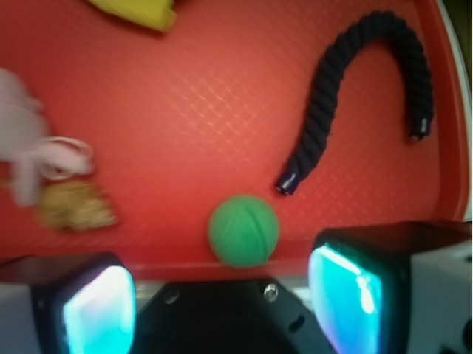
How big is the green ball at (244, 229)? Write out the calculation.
True size ≈ 4.2 cm
Opposite edges: (244, 195), (244, 268)
Apparent size = 268 - 195 = 73 px
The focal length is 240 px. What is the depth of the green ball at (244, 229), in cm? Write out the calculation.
Distance = focal length × true size / apparent size = 240 × 4.2 / 73 = 13.8 cm
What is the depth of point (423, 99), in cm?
16.0
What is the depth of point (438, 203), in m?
0.18
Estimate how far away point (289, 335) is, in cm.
14.5
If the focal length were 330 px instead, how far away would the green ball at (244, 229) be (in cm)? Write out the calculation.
Distance = focal length × true size / apparent size = 330 × 4.2 / 73 = 19.0 cm
